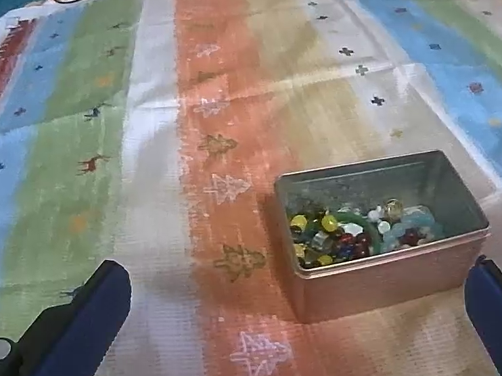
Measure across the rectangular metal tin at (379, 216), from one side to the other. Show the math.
True size ≈ 11.3 cm
Opposite edges: (368, 161), (397, 303)
Apparent size = √((397 − 368)² + (303 − 161)²) = 145 px
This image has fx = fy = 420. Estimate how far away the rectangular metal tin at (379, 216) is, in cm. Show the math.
Distance from the camera = focal length × true size / apparent size = 420 × 11.3 / 145 = 32.7 cm
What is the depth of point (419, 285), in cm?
28.3
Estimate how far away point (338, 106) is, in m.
0.476
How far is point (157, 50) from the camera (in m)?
0.569
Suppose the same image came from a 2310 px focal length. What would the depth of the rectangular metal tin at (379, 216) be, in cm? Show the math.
Distance from the camera = focal length × true size / apparent size = 2310 × 11.3 / 145 = 180.0 cm
